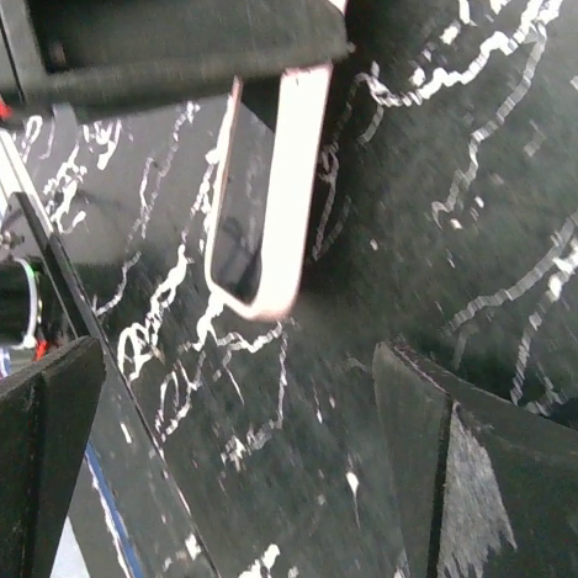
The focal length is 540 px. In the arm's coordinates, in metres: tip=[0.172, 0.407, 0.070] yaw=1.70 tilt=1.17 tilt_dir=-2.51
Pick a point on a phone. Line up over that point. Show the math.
Phone: at (275, 115)
Where the gripper would land: (354, 344)
Error right in the picture: about 0.013 m (measured parallel to the ground, though from here the point appears left of the landing spot)
Error up in the picture: about 0.065 m
Picture right, in the arm's axes = (cos(yaw), sin(yaw)) = (cos(1.70), sin(1.70)) = (-0.129, 0.992)
Picture up, in the arm's axes = (-sin(yaw), cos(yaw)) = (-0.992, -0.129)
Move = error right * picture right + error up * picture up = 0.013 * (-0.129, 0.992) + 0.065 * (-0.992, -0.129) = (-0.066, 0.005) m
Goal = tip + move = (0.172, 0.407) + (-0.066, 0.005) = (0.106, 0.412) m
Distance to move = sqrt((-0.066)^2 + 0.005^2) = 0.066 m
Lined up before the move (within 0.02 m)? 0.066 >= 0.02, so no
